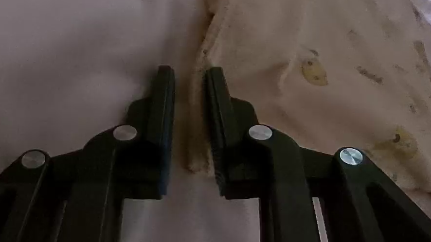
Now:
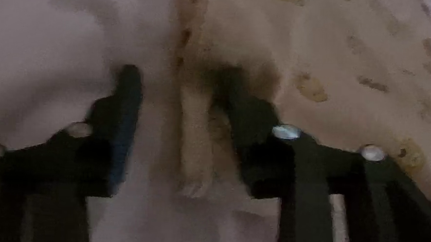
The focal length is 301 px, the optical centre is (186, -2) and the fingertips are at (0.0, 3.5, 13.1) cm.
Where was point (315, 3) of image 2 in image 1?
out of view
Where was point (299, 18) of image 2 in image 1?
[307, 9]
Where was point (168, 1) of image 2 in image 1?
out of view
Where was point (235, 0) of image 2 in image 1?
out of view
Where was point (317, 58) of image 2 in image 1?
[322, 45]
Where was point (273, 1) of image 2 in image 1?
out of view
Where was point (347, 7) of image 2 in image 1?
[347, 3]
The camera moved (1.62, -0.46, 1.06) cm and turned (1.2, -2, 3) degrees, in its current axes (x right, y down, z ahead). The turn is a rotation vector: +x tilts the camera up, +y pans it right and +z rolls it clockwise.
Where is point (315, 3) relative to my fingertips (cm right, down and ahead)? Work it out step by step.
Match in image 1: out of view, so can't triangulate
Depth ≈ 17.9 cm
Right of the camera ≈ 8.2 cm
Down from the camera ≈ 0.3 cm
From the fingertips = (right, down, depth) - fingertips = (8.2, 0.3, 17.9) - (0.0, 3.5, 13.1) = (8.2, -3.2, 4.8) cm
Between the fingers? no
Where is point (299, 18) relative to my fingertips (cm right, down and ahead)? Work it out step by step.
Match in image 1: (307, 9)
Lens distortion: too large to triangulate
Depth ≈ 15.7 cm
Right of the camera ≈ 6.2 cm
Down from the camera ≈ 1.1 cm
From the fingertips = (right, down, depth) - fingertips = (6.2, 1.1, 15.7) - (0.0, 3.5, 13.1) = (6.2, -2.4, 2.6) cm
Between the fingers? no
